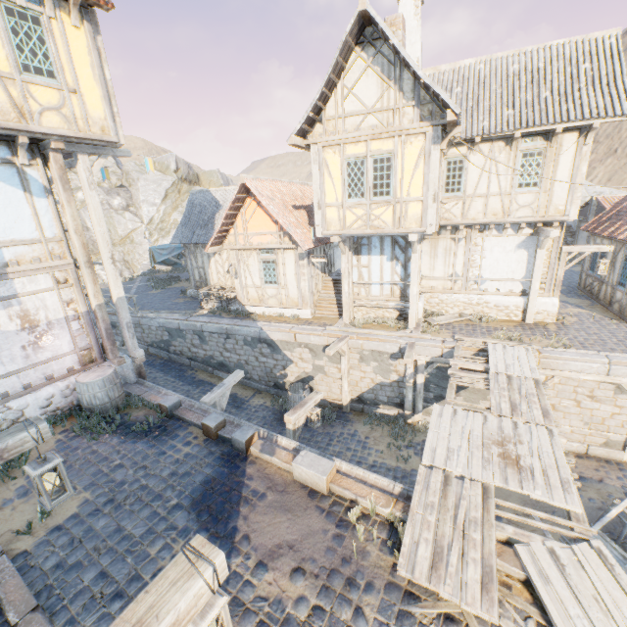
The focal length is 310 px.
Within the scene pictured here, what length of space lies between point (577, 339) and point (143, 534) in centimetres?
1378

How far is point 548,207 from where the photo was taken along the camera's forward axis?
1120cm

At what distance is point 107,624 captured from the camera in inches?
162

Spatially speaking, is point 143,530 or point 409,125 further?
point 409,125

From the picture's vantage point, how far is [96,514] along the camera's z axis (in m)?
5.64

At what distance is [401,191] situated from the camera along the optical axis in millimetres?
9984

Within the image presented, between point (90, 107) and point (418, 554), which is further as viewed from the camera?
point (90, 107)

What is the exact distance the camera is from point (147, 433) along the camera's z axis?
7.68m

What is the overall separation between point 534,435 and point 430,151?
7.98 m

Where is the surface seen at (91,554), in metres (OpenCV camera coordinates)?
(-3.52, 3.83, 4.97)

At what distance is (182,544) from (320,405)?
29.9 ft

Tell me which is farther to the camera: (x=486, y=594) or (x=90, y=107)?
(x=90, y=107)

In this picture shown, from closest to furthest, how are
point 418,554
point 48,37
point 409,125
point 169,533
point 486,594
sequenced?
1. point 486,594
2. point 418,554
3. point 169,533
4. point 48,37
5. point 409,125

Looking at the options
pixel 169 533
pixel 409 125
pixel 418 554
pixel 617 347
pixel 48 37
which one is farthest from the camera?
pixel 617 347

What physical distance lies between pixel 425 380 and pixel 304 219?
9.00 metres

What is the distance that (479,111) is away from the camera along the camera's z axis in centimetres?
1133

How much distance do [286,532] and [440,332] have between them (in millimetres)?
9507

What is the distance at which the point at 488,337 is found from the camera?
11.7m

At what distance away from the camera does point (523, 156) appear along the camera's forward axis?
11.0m

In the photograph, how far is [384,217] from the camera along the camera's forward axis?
34.3ft

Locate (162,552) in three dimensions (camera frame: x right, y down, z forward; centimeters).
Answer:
(-239, 376, 495)

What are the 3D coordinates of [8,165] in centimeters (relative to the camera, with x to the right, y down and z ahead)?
(-698, -339, 717)

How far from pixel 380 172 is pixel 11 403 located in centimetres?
1187
